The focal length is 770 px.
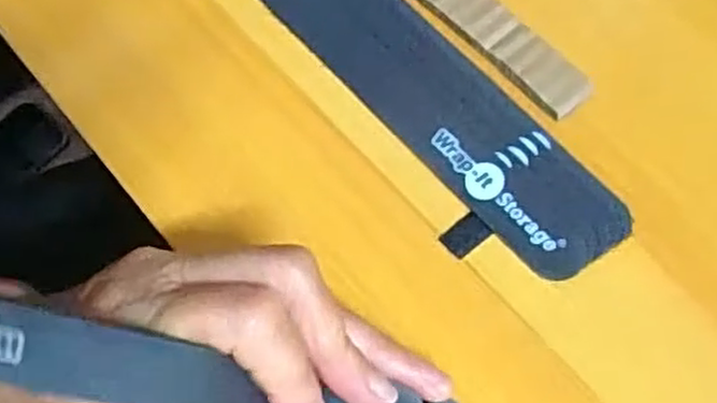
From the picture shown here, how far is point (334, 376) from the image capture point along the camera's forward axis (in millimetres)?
219

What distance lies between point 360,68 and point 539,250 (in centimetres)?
9.5

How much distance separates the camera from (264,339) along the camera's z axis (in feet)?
0.65

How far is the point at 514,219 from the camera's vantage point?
0.27 m

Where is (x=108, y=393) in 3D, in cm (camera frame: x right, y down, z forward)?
(-6.2, 4.8, 18.7)

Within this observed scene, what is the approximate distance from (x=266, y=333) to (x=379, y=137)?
108 mm

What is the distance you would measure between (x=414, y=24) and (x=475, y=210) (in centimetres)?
7.9

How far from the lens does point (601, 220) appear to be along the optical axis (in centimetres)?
26.8

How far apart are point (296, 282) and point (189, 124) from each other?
10.1cm

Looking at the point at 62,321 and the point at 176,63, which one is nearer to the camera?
the point at 62,321

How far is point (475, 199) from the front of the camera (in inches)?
10.86

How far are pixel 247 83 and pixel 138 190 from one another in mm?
59

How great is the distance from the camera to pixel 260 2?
1.008ft

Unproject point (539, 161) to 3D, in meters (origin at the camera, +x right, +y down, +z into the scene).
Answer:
(0.063, -0.014, 0.280)

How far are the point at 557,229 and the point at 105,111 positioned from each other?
0.17 metres

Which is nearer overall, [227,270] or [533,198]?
[227,270]

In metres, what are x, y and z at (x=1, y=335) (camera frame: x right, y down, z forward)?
(-0.083, 0.031, 0.172)

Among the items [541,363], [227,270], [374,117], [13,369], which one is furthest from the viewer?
[374,117]

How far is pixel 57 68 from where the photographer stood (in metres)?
0.29

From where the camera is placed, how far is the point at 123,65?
29.3 cm

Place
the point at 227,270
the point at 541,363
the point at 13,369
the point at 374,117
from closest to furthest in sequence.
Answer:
the point at 13,369 < the point at 227,270 < the point at 541,363 < the point at 374,117

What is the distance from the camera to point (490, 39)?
11.78 inches

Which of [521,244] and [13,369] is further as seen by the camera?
[521,244]
